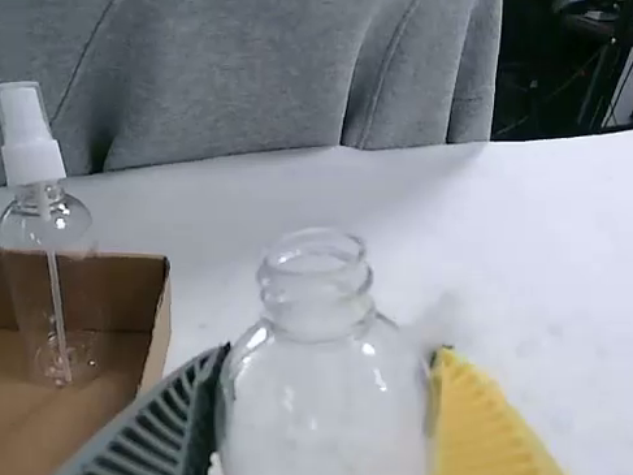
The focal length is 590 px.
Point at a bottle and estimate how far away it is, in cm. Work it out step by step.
Location: (43, 232)
Endpoints: (18, 82), (71, 383)
Apparent size = √((71 − 18)² + (383 − 82)²) = 306 px
Actual size ≈ 14.4 cm
Depth = focal length × actual size ÷ apparent size = 590 × 14.4 ÷ 306 = 27.8 cm
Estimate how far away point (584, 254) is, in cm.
45.4
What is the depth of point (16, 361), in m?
0.30
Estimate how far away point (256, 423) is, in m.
0.11
